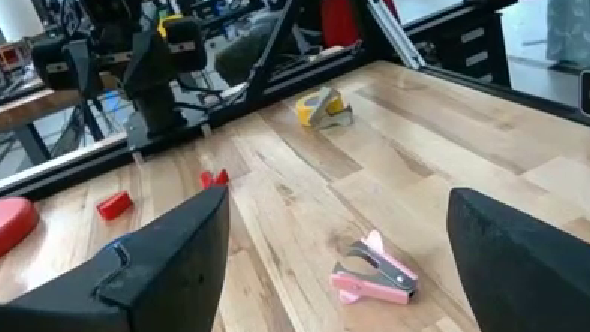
How far is the spot at (560, 78) from where the picture was taken? Roughly is fine. Use a full sentence.
Answer: The z-distance from the camera to the spot at (560, 78) is 2072mm.
How far do you reckon the spot at (249, 105) is from the spot at (530, 27)? Roughly is fine. Use a full sentence.
Answer: Taking depth into account, the spot at (249, 105) and the spot at (530, 27) are 2231mm apart.
Check whether the distance from the camera to the spot at (412, 126) is below 900mm. True or false?
Answer: true
Could you figure out which of the spot at (223, 114) and the spot at (530, 27) is farther away? Use a full sentence.
Answer: Given the spot at (223, 114) and the spot at (530, 27), the farther one from the lens is the spot at (530, 27).
Depth reading at the spot at (249, 105)? Roughly is fine. Use a full sentence.
Answer: The depth of the spot at (249, 105) is 773mm.
Give me the depth of the spot at (518, 68). Roughly is fine. Use a full sentence.
Answer: By my estimate, the spot at (518, 68) is 2314mm from the camera.
